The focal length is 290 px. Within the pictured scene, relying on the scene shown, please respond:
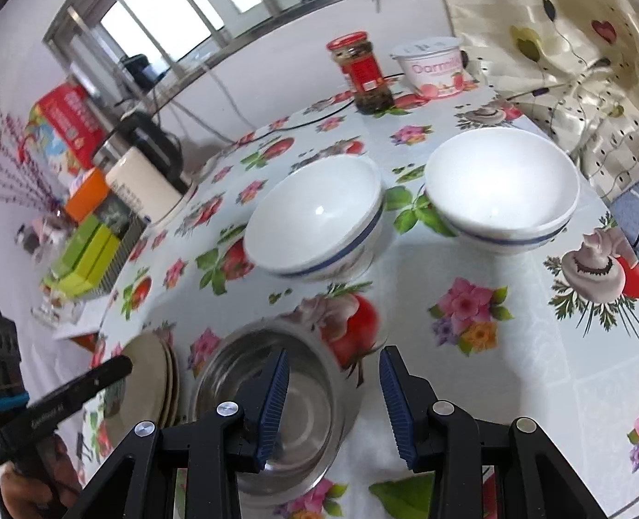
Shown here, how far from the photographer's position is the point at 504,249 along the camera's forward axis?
147mm

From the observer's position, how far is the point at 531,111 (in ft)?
1.116

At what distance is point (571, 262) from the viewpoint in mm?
147

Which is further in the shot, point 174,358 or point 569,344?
point 174,358

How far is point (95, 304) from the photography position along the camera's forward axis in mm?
558

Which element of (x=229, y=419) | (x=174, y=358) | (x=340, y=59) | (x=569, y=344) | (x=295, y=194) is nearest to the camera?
(x=229, y=419)

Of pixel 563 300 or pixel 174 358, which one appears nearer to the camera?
pixel 563 300

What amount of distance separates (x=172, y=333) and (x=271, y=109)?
551 mm

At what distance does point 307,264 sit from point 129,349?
28.6 centimetres

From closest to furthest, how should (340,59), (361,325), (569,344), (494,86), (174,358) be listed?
(569,344) → (361,325) → (174,358) → (340,59) → (494,86)

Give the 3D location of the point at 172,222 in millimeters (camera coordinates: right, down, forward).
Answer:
(-305, -82, 533)

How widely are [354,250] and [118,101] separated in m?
0.891

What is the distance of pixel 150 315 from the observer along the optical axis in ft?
1.204

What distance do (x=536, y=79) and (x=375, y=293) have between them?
49.3 centimetres

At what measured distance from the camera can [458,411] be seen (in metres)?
0.071

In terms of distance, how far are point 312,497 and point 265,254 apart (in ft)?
0.584

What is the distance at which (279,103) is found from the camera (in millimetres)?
603

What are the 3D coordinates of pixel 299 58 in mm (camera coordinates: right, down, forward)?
(-49, -445, 511)

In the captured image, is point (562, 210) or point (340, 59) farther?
point (340, 59)

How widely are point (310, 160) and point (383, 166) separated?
0.128 m

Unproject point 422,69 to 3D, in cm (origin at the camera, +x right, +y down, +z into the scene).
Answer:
(14.6, -28.4, 33.0)

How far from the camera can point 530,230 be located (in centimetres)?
12.3

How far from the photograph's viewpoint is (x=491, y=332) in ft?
0.510
